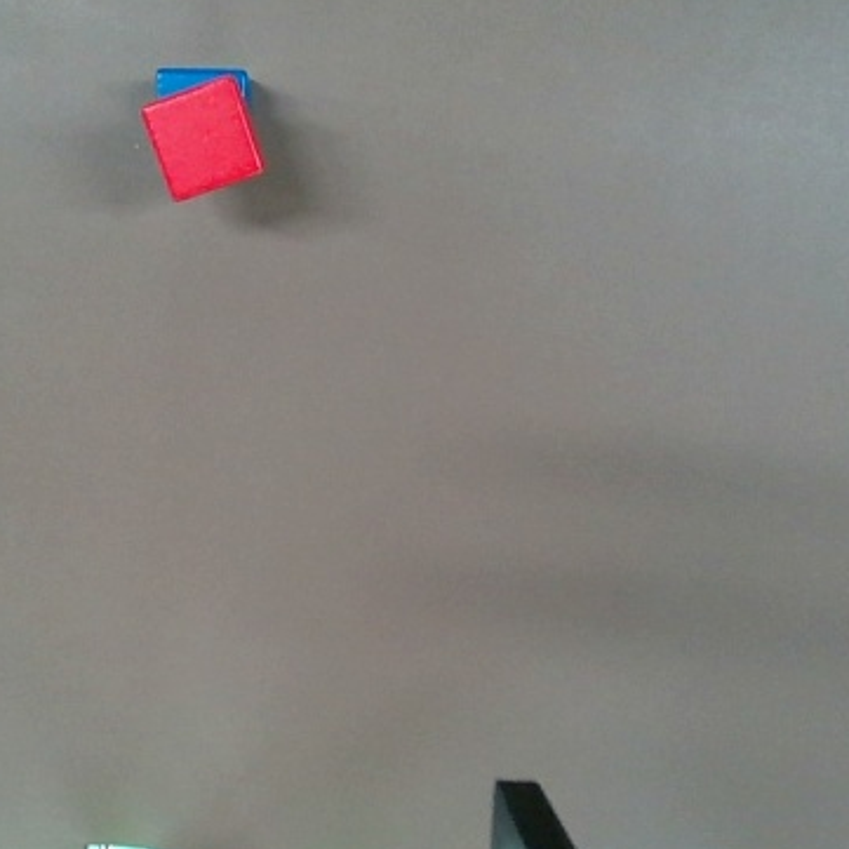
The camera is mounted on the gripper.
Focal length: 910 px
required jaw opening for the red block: 0.05 m
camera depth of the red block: 0.46 m
